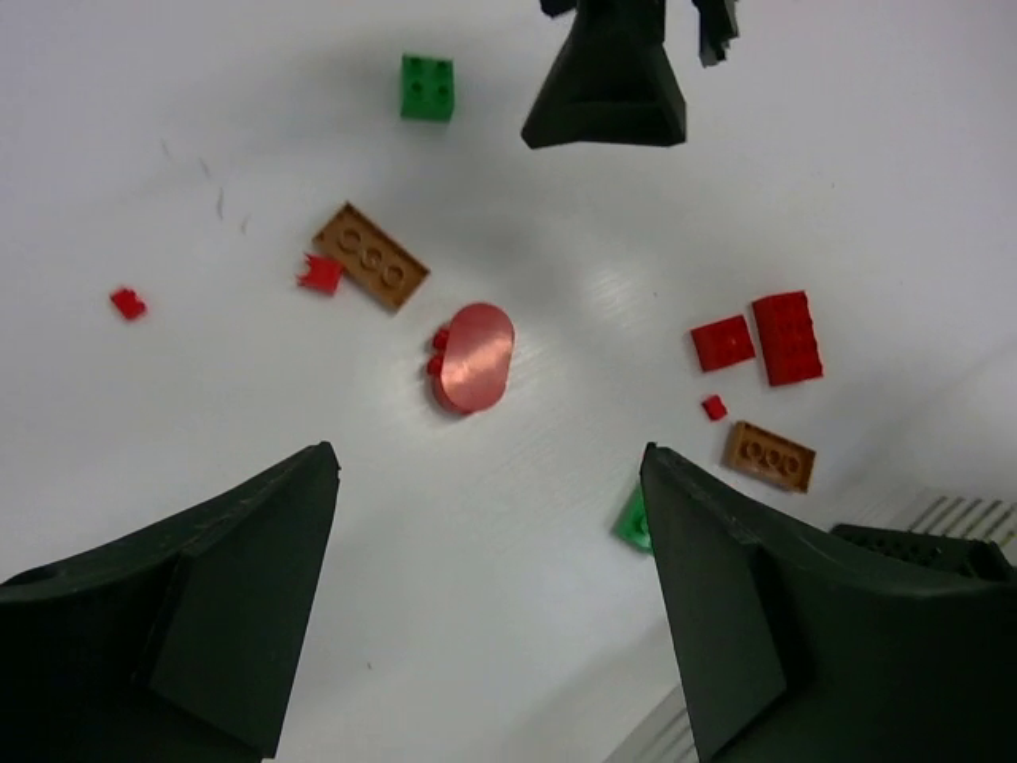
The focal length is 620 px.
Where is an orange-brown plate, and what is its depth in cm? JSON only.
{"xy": [369, 255], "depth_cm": 36.8}
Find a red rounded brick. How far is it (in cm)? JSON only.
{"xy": [472, 356], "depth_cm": 35.2}
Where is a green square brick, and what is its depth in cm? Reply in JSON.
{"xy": [426, 86], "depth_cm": 37.6}
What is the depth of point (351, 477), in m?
0.356
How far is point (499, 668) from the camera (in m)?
0.368
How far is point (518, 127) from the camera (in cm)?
41.0
